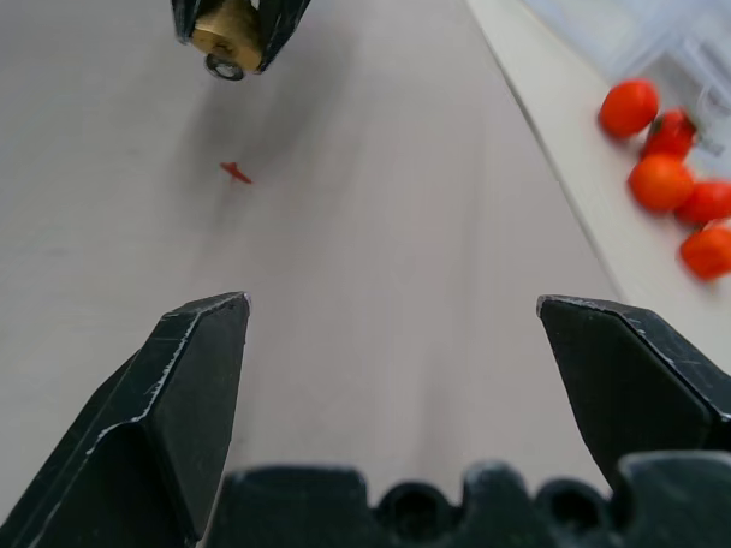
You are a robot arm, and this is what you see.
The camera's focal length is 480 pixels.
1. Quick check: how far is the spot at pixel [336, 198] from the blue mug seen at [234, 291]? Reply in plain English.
I can't spot any blue mug.
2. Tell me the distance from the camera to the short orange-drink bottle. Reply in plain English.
I can't tell, because I don't see any short orange-drink bottle.
